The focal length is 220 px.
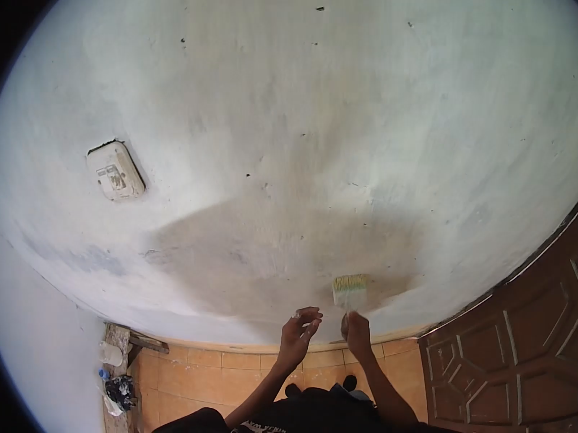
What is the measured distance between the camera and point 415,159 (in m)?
0.215

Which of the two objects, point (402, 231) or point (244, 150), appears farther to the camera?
point (402, 231)

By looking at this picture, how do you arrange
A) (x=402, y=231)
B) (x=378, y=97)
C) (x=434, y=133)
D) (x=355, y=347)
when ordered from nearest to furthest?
(x=378, y=97)
(x=434, y=133)
(x=402, y=231)
(x=355, y=347)

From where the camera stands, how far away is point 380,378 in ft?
1.218

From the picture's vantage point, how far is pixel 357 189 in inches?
9.95

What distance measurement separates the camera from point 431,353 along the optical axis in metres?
1.035

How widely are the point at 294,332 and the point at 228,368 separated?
131.3 centimetres

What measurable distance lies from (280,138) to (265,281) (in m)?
0.310

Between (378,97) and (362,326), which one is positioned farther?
(362,326)

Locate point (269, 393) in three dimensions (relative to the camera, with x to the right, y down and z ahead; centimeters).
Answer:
(-5.5, 37.0, 35.8)

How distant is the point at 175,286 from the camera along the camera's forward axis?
46.0 centimetres

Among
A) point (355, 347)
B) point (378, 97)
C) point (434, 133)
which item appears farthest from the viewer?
point (355, 347)

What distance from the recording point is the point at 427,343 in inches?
44.33

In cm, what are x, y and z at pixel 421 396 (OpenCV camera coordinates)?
(88.5, 127.6, 95.5)

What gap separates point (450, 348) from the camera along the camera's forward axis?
0.853m

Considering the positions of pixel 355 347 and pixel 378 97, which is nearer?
pixel 378 97

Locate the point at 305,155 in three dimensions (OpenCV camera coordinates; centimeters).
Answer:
(1.5, -6.1, 21.7)

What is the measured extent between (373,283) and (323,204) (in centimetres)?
29.0

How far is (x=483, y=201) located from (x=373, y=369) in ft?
1.371

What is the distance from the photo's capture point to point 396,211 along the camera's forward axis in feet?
0.929

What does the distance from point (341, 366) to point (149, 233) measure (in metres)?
1.493

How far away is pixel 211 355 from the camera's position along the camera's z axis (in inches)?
54.70

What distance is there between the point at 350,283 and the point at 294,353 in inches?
7.23
